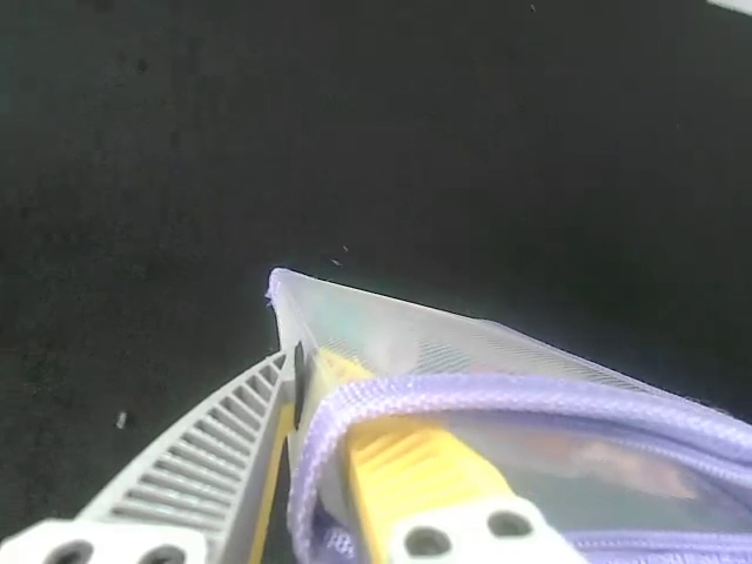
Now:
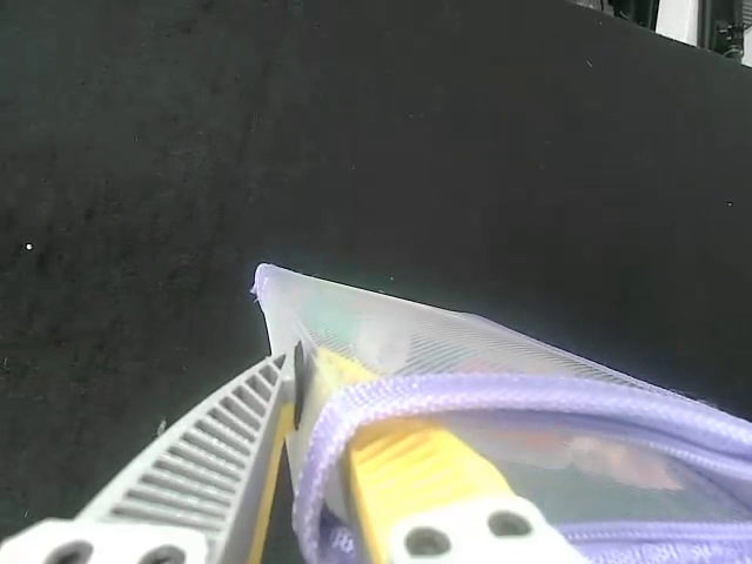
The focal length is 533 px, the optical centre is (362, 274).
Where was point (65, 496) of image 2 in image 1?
[30, 497]
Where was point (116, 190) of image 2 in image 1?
[55, 184]
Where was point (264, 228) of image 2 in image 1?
[212, 211]
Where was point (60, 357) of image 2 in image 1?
[11, 359]
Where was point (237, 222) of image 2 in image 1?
[183, 207]
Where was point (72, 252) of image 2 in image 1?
[14, 250]
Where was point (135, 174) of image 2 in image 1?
[73, 165]
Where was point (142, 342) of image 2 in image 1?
[94, 337]
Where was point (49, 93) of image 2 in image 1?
out of view
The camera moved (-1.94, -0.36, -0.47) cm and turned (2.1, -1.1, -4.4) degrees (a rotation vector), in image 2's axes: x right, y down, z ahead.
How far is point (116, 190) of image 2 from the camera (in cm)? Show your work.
Same point in image 1: (55, 184)
Lens distortion: small
Corrected for the turn = (55, 184) rotated by (-2.1, 1.1, 4.4) degrees = (77, 182)
Shift in x = 77 - 116 = -39 px
Pixels from centre = 77 - 362 = -285 px
Depth = (focal length * move right - pixels from centre * move ahead) / shift = (533 * (-1.94) - (-285) * (-0.47)) / (-39) = (-1034.02 - 133.95) / (-39) = -1167.97 / (-39) = 29.9 cm
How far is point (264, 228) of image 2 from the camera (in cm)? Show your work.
Same point in image 1: (212, 211)
Lens distortion: small
Corrected for the turn = (212, 211) rotated by (-2.1, 1.1, 4.4) degrees = (228, 220)
Shift in x = 228 - 264 = -36 px
Pixels from centre = 228 - 362 = -134 px
Depth = (focal length * move right - pixels from centre * move ahead) / shift = (533 * (-1.94) - (-134) * (-0.47)) / (-36) = (-1034.02 - 62.98) / (-36) = -1097 / (-36) = 30.5 cm
